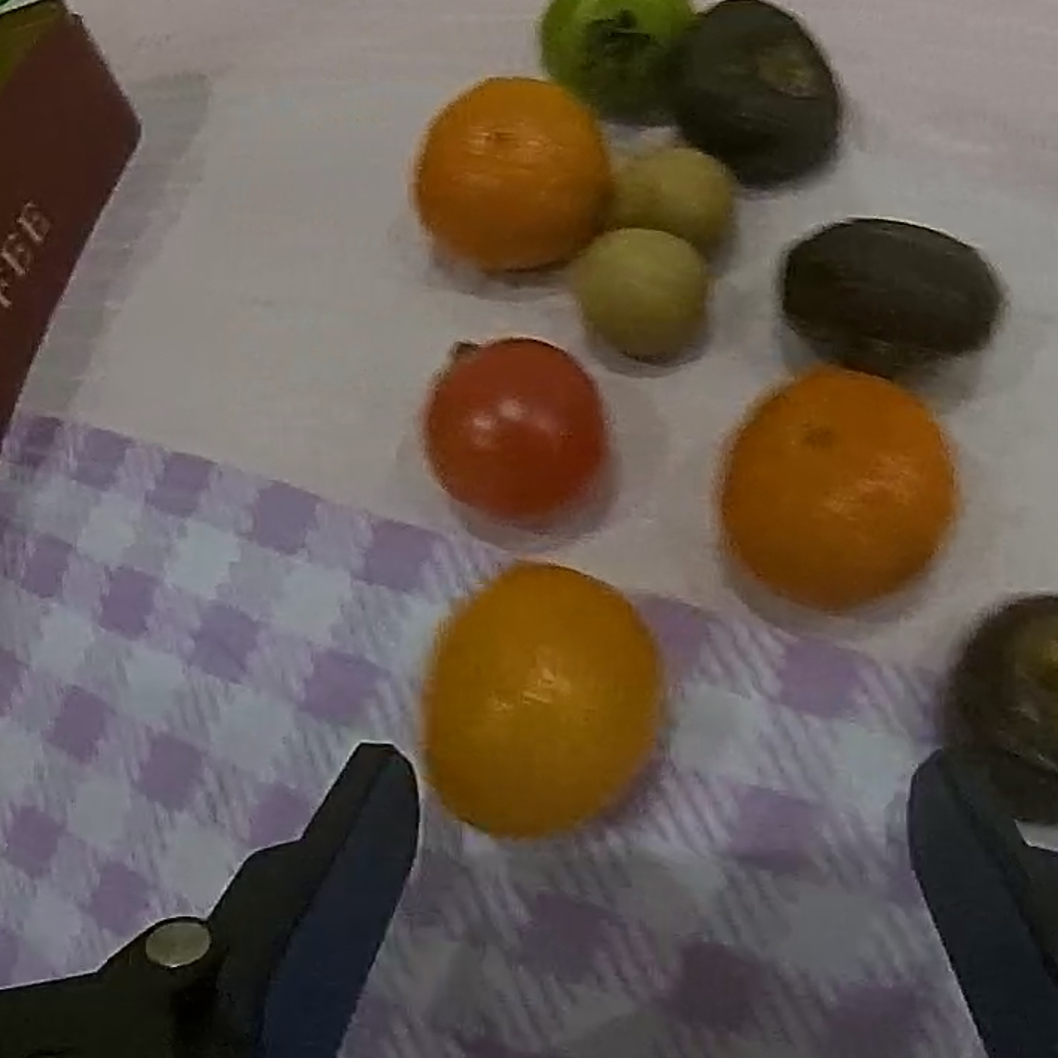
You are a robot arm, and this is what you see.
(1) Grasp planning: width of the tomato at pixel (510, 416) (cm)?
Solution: 3.0 cm
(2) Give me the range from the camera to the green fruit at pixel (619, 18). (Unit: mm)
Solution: 180 mm
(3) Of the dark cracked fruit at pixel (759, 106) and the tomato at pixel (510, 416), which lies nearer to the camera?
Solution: the tomato
